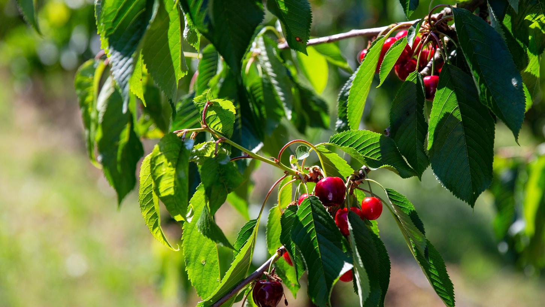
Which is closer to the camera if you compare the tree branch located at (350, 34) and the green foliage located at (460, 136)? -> It looks like the green foliage is nearer.
